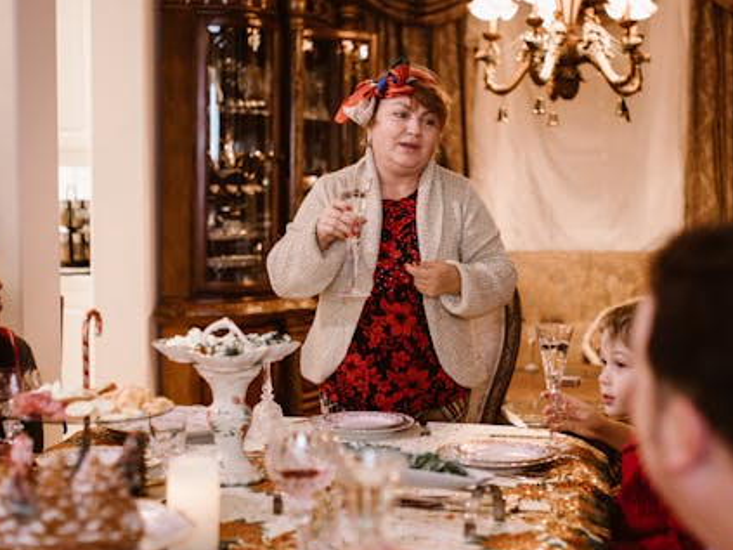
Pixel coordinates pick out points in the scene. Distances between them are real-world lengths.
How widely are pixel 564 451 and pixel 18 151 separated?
2060 mm

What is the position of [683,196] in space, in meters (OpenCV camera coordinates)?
(1.77, -0.44, 6.49)

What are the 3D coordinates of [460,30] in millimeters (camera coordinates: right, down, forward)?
(532, -1386, 6623)

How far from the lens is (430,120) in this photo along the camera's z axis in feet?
10.3

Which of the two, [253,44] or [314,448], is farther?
[253,44]

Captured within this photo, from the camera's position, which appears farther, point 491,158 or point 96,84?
point 491,158

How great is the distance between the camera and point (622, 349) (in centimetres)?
237

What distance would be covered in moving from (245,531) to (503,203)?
5.08 metres

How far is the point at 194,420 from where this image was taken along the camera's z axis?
2.51 metres

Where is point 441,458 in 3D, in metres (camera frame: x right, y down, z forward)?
(0.14, 0.34, 2.12)

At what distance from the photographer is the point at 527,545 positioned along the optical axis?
1.75 m

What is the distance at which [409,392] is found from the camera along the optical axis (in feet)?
10.2

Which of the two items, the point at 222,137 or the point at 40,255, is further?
the point at 222,137

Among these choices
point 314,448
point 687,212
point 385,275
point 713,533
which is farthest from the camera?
point 687,212

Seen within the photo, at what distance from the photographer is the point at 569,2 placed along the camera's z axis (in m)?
4.46

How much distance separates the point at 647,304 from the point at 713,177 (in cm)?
568

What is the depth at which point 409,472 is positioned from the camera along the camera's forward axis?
79.6 inches

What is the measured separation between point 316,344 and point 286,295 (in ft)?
0.54

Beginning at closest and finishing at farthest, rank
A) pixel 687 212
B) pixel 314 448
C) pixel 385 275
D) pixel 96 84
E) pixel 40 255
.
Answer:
pixel 314 448 → pixel 385 275 → pixel 40 255 → pixel 96 84 → pixel 687 212

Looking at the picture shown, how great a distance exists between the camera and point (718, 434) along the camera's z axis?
873 millimetres

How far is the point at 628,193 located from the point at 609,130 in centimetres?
37

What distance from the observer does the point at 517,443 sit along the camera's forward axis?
2390 mm

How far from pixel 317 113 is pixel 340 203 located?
262cm
